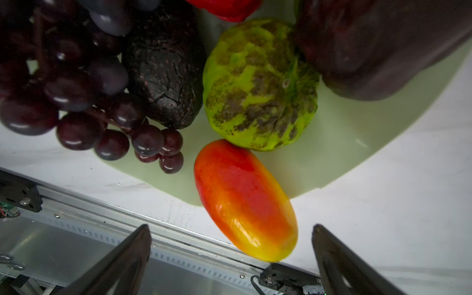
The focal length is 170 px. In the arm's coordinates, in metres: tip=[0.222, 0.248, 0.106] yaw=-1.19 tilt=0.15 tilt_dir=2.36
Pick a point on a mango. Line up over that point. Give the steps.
Mango: pixel (245, 201)
Where the gripper would land: (227, 233)
Offset right in the picture ≈ 0.009 m
Offset up in the picture ≈ 0.022 m
Picture right, in the arm's axes = (cos(yaw), sin(yaw)) = (cos(-1.19), sin(-1.19)) = (0.372, -0.928)
Picture up, in the arm's axes = (-sin(yaw), cos(yaw)) = (0.928, 0.372)
Move = offset right * picture right + offset up * picture up = 0.009 * (0.372, -0.928) + 0.022 * (0.928, 0.372) = (0.024, 0.000) m
Goal = tip + move = (0.222, 0.248) + (0.024, 0.000) = (0.246, 0.248) m
Distance to move = sqrt(0.024^2 + 0.000^2) = 0.024 m
Lined up already (within 0.02 m)? 0.024 >= 0.02, so no
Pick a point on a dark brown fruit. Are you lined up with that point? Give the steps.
Dark brown fruit: pixel (165, 71)
Where the gripper would land: (227, 233)
Offset right in the picture ≈ -0.040 m
Offset up in the picture ≈ 0.075 m
Picture right, in the arm's axes = (cos(yaw), sin(yaw)) = (cos(-1.19), sin(-1.19)) = (0.372, -0.928)
Picture up, in the arm's axes = (-sin(yaw), cos(yaw)) = (0.928, 0.372)
Move = offset right * picture right + offset up * picture up = -0.040 * (0.372, -0.928) + 0.075 * (0.928, 0.372) = (0.055, 0.065) m
Goal = tip + move = (0.222, 0.248) + (0.055, 0.065) = (0.277, 0.313) m
Distance to move = sqrt(0.055^2 + 0.065^2) = 0.085 m
Lined up (within 0.02 m)? 0.085 >= 0.02, so no
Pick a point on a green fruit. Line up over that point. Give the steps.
Green fruit: pixel (260, 84)
Where the gripper would land: (227, 233)
Offset right in the picture ≈ 0.012 m
Offset up in the picture ≈ 0.074 m
Picture right, in the arm's axes = (cos(yaw), sin(yaw)) = (cos(-1.19), sin(-1.19)) = (0.372, -0.928)
Picture up, in the arm's axes = (-sin(yaw), cos(yaw)) = (0.928, 0.372)
Move = offset right * picture right + offset up * picture up = 0.012 * (0.372, -0.928) + 0.074 * (0.928, 0.372) = (0.073, 0.016) m
Goal = tip + move = (0.222, 0.248) + (0.073, 0.016) = (0.295, 0.264) m
Distance to move = sqrt(0.073^2 + 0.016^2) = 0.075 m
Lined up already (within 0.02 m)? 0.075 >= 0.02, so no
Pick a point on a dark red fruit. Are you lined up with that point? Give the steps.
Dark red fruit: pixel (377, 46)
Where the gripper would land: (227, 233)
Offset right in the picture ≈ 0.044 m
Offset up in the picture ≈ 0.089 m
Picture right, in the arm's axes = (cos(yaw), sin(yaw)) = (cos(-1.19), sin(-1.19)) = (0.372, -0.928)
Picture up, in the arm's axes = (-sin(yaw), cos(yaw)) = (0.928, 0.372)
Move = offset right * picture right + offset up * picture up = 0.044 * (0.372, -0.928) + 0.089 * (0.928, 0.372) = (0.099, -0.008) m
Goal = tip + move = (0.222, 0.248) + (0.099, -0.008) = (0.321, 0.240) m
Distance to move = sqrt(0.099^2 + (-0.008)^2) = 0.099 m
Lined up (within 0.02 m)? 0.099 >= 0.02, so no
